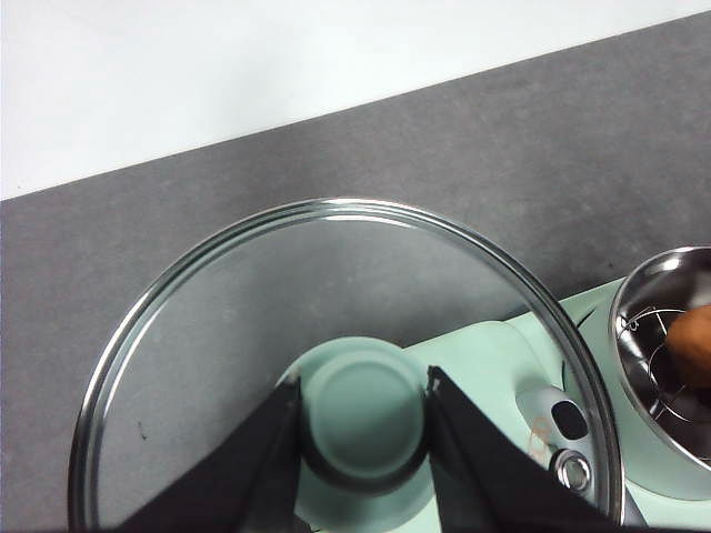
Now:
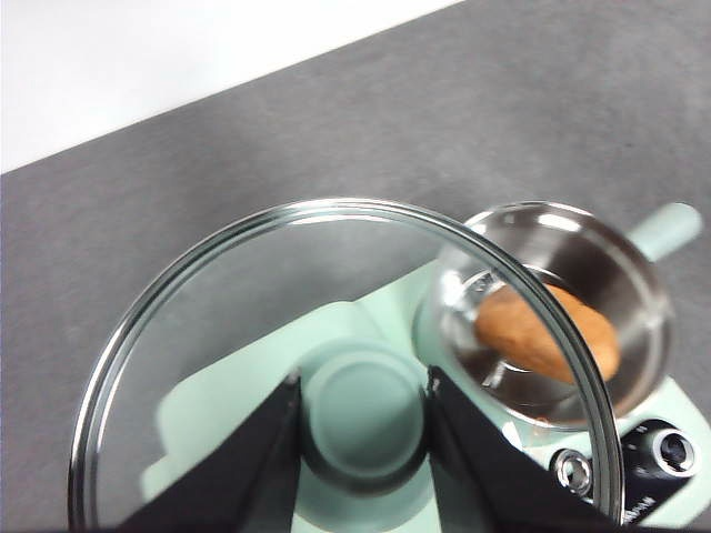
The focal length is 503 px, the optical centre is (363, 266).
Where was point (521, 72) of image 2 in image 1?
[669, 113]
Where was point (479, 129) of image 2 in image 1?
[623, 165]
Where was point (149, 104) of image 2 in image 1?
[303, 109]
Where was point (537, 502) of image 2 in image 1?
on the gripper
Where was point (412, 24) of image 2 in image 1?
[559, 55]
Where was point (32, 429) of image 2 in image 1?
[178, 400]
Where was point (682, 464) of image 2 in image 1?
out of view
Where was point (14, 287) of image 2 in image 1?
[170, 264]
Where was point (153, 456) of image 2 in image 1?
hidden
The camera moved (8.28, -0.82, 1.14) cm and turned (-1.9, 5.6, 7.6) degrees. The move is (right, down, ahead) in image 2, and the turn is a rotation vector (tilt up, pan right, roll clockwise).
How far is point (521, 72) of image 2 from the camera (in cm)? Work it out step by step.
In image 1: (669, 113)
Lens distortion: small
Without the rotation = (669, 113) rotated by (1.9, -5.6, -7.6) degrees = (586, 68)
Disparity in x = 586 - 521 = 65 px
Pixels from centre = 586 - 363 = 223 px
Depth = (focal length * move right - pixels from centre * move ahead) / disparity = (503 * 8.28 - 223 * 1.14) / 65 = (4164.84 - 254.22) / 65 = 3910.62 / 65 = 60.2 cm
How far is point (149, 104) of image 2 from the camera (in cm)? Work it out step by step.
In image 1: (303, 109)
Lens distortion: small
Without the rotation = (303, 109) rotated by (1.9, -5.6, -7.6) degrees = (229, 100)
Disparity in x = 229 - 149 = 80 px
Pixels from centre = 229 - 363 = -134 px
Depth = (focal length * move right - pixels from centre * move ahead) / disparity = (503 * 8.28 - (-134) * 1.14) / 80 = (4164.84 - (-152.76)) / 80 = 4317.6 / 80 = 54.0 cm
